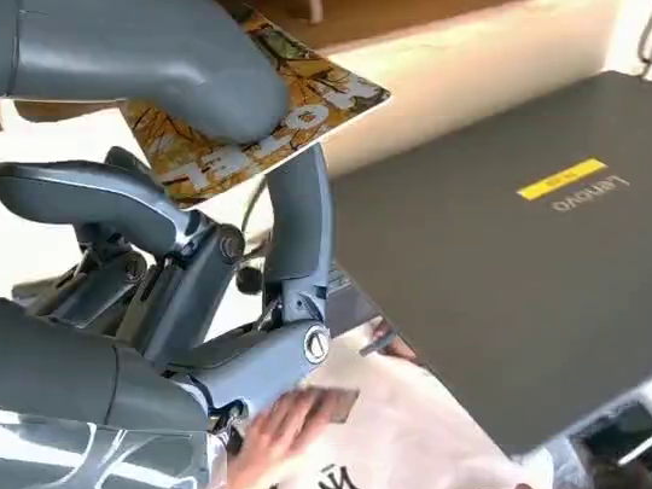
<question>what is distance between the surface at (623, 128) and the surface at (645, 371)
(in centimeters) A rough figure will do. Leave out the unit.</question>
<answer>25</answer>
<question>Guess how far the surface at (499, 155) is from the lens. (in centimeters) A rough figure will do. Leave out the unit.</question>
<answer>44</answer>
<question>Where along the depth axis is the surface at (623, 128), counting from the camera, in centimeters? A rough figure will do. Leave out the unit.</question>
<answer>45</answer>
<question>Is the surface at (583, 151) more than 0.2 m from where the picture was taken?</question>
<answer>yes</answer>
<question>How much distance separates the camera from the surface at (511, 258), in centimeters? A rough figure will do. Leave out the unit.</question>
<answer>34</answer>
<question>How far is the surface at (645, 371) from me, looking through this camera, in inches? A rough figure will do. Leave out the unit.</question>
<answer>11</answer>
